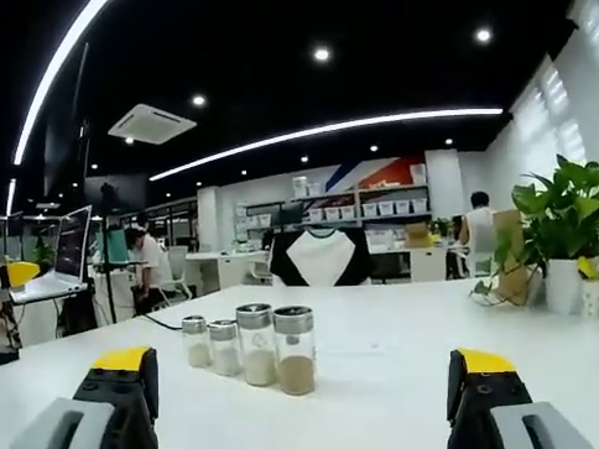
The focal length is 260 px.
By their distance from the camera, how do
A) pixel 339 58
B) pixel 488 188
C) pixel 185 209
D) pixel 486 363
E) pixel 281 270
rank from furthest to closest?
1. pixel 185 209
2. pixel 488 188
3. pixel 339 58
4. pixel 281 270
5. pixel 486 363

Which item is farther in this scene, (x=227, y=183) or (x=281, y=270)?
(x=227, y=183)

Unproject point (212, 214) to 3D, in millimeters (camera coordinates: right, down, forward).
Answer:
(-1871, -222, 5397)

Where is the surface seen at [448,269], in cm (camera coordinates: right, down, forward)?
(162.5, 47.2, 248.8)

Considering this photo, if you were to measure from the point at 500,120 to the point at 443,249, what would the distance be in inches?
118.27

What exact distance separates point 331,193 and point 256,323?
5040 mm

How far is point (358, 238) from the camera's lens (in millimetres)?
1221

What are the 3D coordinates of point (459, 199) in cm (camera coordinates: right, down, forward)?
(308.8, -50.9, 435.7)

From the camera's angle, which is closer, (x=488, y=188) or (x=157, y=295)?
(x=157, y=295)

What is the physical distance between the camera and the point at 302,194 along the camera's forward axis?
533.8 cm

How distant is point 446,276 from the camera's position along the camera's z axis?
2.424m

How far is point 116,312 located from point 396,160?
204.93 inches

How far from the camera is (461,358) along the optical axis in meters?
0.084

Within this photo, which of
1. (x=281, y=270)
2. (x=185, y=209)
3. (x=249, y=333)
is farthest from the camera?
(x=185, y=209)

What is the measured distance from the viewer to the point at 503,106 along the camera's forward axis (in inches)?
106.27

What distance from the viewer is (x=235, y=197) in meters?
5.688

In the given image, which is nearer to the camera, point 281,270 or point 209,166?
point 281,270

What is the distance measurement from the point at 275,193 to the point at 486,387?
5585 millimetres

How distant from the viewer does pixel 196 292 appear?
12.848 ft

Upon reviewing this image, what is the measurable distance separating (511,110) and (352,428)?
15.122ft

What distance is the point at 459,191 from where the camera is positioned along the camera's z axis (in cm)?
437.2

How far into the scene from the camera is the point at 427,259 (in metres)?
2.484

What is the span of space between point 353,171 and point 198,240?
360.8 centimetres
